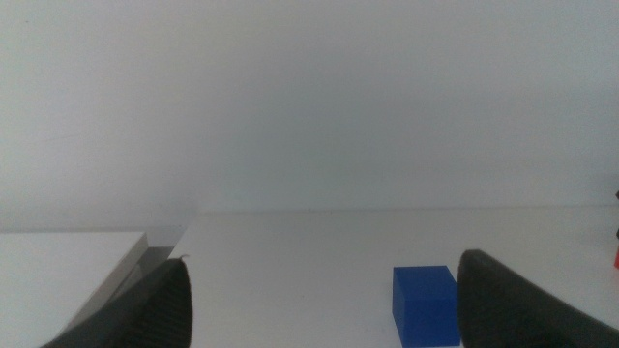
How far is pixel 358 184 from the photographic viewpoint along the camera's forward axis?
2.092ft

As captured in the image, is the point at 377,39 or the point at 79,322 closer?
the point at 79,322

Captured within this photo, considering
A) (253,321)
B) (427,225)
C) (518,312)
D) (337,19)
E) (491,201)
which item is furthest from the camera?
(491,201)

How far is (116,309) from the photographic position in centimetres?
8.9

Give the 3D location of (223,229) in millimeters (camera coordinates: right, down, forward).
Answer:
(-119, 77, 611)

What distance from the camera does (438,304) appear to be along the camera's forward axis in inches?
14.32

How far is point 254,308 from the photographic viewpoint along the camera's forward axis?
440 millimetres

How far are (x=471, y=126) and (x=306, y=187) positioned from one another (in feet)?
0.807

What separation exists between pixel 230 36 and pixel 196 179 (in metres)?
0.209

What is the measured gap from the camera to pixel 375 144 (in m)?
0.616

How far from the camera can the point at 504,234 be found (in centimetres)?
57.1

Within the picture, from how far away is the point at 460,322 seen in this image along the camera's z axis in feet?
0.381

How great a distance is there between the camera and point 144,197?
65.3cm

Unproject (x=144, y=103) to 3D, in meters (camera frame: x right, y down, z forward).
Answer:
(-0.225, -0.097, 0.603)

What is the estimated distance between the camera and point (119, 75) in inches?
23.25

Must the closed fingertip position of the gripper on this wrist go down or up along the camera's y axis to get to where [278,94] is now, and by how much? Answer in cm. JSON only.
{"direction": "up", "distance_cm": 14.0}

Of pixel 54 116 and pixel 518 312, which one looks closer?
pixel 518 312

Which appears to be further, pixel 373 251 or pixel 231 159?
pixel 231 159

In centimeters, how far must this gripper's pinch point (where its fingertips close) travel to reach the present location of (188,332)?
3.8

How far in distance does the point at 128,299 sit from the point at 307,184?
54.7cm

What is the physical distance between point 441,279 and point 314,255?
0.184m

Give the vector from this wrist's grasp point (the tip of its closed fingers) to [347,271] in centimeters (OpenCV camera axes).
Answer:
(4.0, 8.0, 38.3)

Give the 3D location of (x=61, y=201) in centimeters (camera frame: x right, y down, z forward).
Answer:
(-36.9, 4.1, 65.6)

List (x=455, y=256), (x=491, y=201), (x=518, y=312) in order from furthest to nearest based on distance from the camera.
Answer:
(x=491, y=201), (x=455, y=256), (x=518, y=312)

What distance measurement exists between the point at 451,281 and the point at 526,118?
1.064ft

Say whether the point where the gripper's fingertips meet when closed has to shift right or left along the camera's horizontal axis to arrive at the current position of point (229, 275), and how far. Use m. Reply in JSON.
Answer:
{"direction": "left", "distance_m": 0.094}

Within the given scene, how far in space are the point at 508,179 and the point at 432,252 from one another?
0.189 meters
